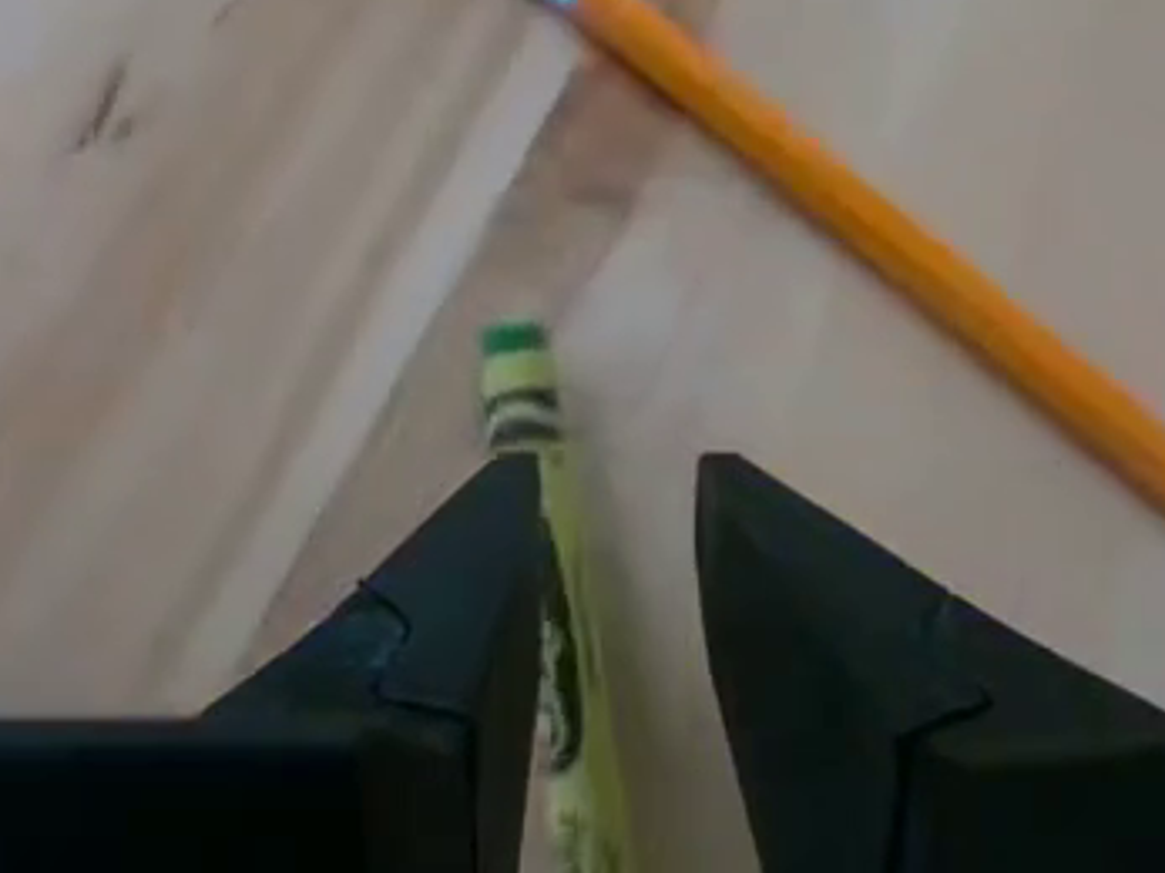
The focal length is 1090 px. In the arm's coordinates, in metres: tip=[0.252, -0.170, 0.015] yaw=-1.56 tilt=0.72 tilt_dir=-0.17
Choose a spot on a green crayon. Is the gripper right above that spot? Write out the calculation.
Green crayon: at (525, 391)
Going straight down, the gripper lands at: (586, 548)
Error right in the picture ≈ -0.008 m
Error up in the picture ≈ 0.018 m
Picture right, in the arm's axes = (cos(yaw), sin(yaw)) = (cos(-1.56), sin(-1.56)) = (0.011, -1.000)
Picture up, in the arm's axes = (-sin(yaw), cos(yaw)) = (1.000, 0.011)
Move = error right * picture right + error up * picture up = -0.008 * (0.011, -1.000) + 0.018 * (1.000, 0.011) = (0.018, 0.008) m
Target = tip + move = (0.252, -0.170) + (0.018, 0.008) = (0.270, -0.162) m
Distance to move = sqrt(0.018^2 + 0.008^2) = 0.01970 m
Lined up (within 0.02 m)? 0.01970 < 0.02, so yes
